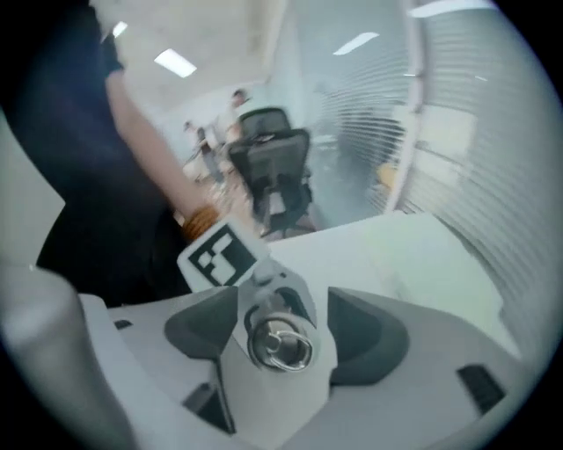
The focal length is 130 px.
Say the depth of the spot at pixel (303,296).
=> 174 mm
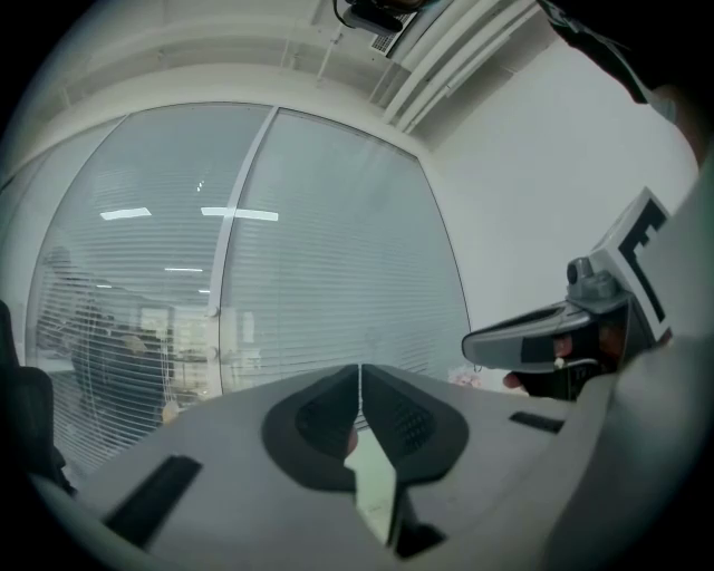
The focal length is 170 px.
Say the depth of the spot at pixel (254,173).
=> 514 mm
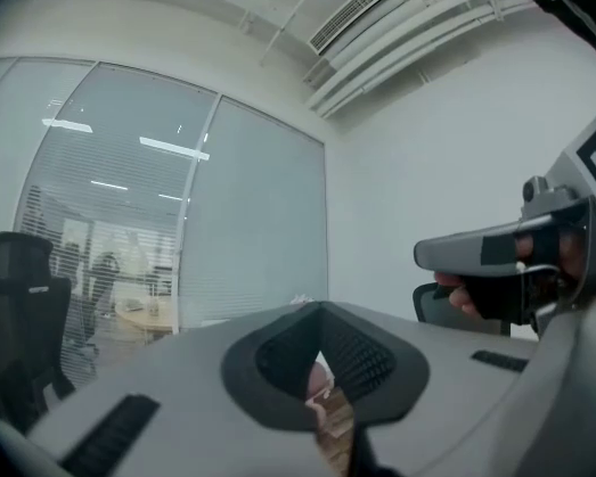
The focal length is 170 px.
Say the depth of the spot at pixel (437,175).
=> 896 mm
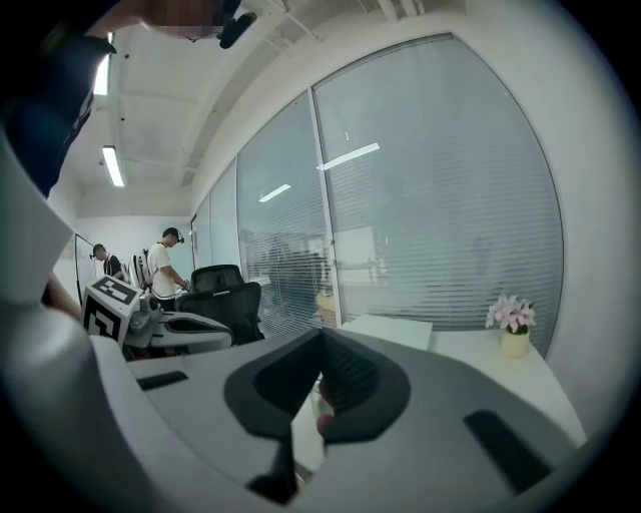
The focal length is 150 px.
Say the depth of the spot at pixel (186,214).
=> 3043 mm
